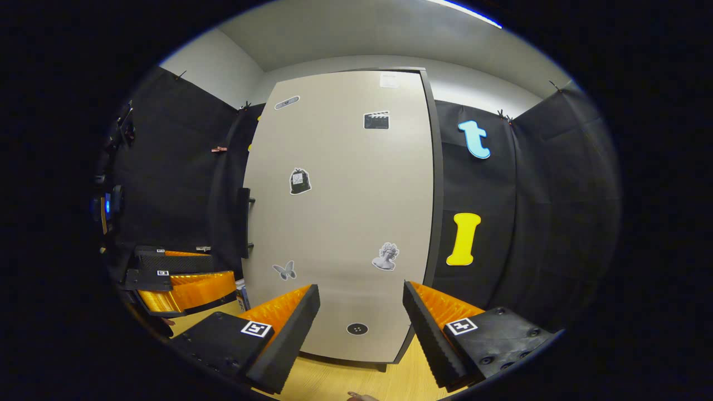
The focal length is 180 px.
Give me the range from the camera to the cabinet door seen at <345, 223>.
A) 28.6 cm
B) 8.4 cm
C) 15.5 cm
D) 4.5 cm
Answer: A) 28.6 cm
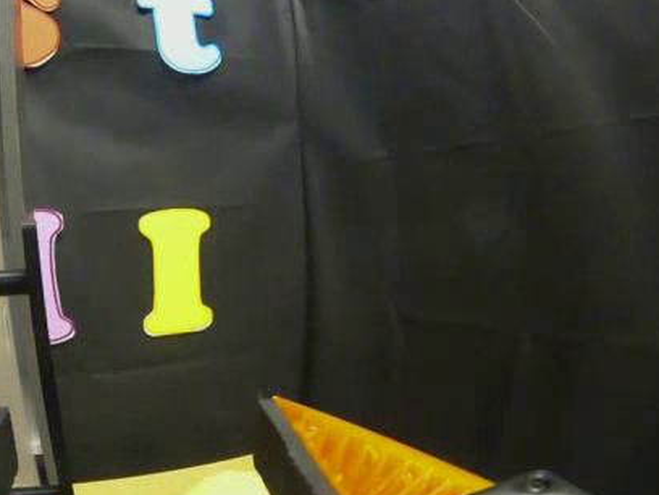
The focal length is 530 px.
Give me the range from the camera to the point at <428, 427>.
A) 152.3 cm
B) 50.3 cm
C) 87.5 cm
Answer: C) 87.5 cm
